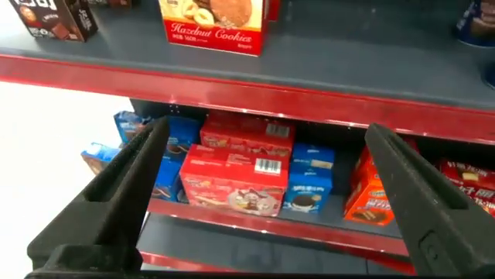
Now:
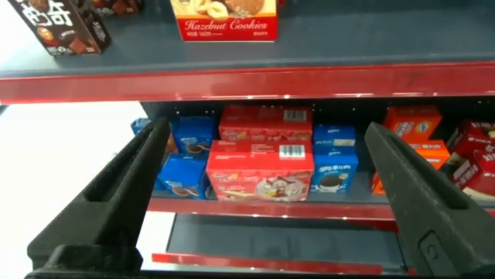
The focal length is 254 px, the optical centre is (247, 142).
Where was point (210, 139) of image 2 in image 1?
[191, 142]
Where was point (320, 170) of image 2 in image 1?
[294, 188]
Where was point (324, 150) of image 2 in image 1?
[300, 169]
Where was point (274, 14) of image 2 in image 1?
[259, 29]
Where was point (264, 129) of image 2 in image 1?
[245, 139]
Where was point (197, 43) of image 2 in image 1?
[182, 46]
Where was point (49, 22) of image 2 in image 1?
[33, 3]
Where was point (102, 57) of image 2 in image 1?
[87, 47]
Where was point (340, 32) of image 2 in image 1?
[324, 56]
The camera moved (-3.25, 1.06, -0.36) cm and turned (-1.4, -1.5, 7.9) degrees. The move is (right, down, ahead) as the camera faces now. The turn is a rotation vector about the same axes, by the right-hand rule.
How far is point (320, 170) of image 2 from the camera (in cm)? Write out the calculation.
Match in image 1: (294, 188)
Lens distortion: small
With the camera's turn undone = (294, 188) rotated by (1.4, 1.5, -7.9) degrees = (306, 175)
Parallax in x = 306 − 320 = -14 px
Pixels from centre = 306 − 247 = 59 px
Depth = (focal length × move right − pixels from centre × move ahead) ÷ parallax = (254 × (-3.25) − 59 × (-0.36)) ÷ (-14) = (-825.5 − (-21.24)) ÷ (-14) = -804.26 ÷ (-14) = 57.4 cm
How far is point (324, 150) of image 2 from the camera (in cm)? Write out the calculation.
Match in image 1: (300, 169)
Lens distortion: small
With the camera's turn undone = (300, 169) rotated by (1.4, 1.5, -7.9) degrees = (310, 155)
Parallax in x = 310 − 324 = -14 px
Pixels from centre = 310 − 247 = 63 px
Depth = (focal length × move right − pixels from centre × move ahead) ÷ parallax = (254 × (-3.25) − 63 × (-0.36)) ÷ (-14) = (-825.5 − (-22.68)) ÷ (-14) = -802.82 ÷ (-14) = 57.3 cm
